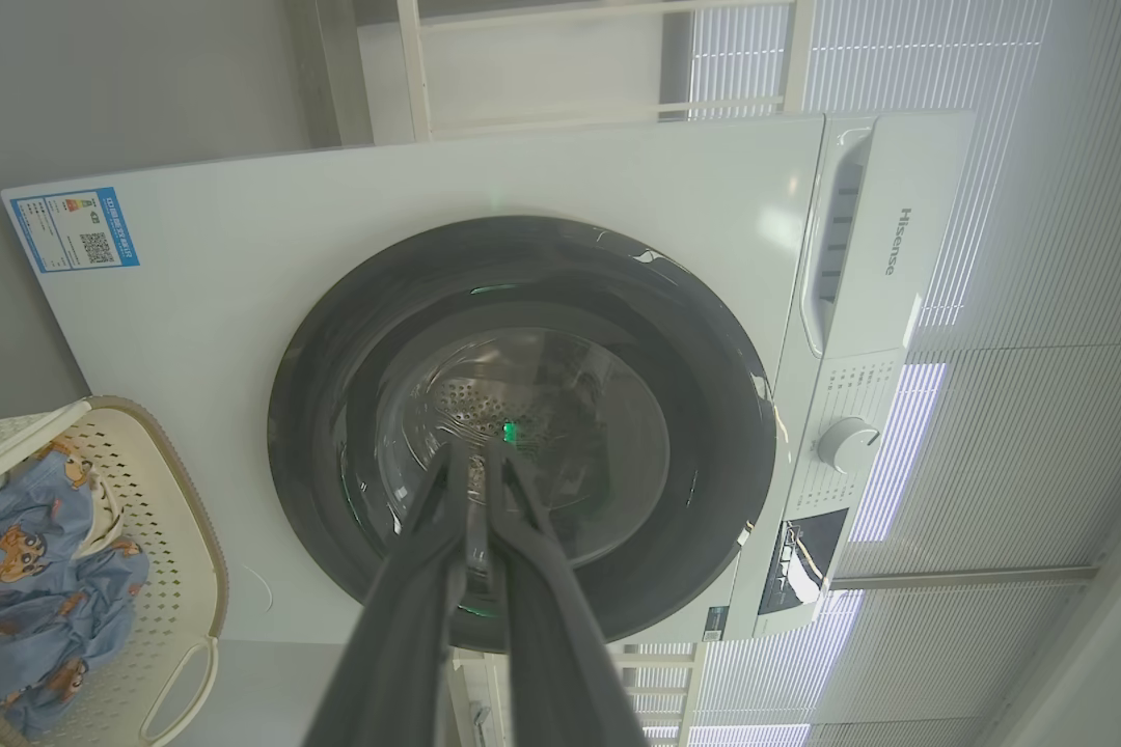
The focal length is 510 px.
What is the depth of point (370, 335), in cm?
45.1
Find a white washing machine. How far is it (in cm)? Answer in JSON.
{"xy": [242, 310], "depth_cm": 47.2}
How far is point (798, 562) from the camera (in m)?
0.590
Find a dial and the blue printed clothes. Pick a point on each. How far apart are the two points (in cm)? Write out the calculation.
Dial: pixel (847, 444), depth ≈ 49.7 cm
Blue printed clothes: pixel (34, 590), depth ≈ 40.6 cm
Difference in the image plane ≈ 73.2 cm
Depth difference = 49.7 − 40.6 = 9.1 cm
Distance = √(difference in the image plane² + depth difference²) = √(73.2² + 9.1²) = 73.8 cm
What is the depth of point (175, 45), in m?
0.720
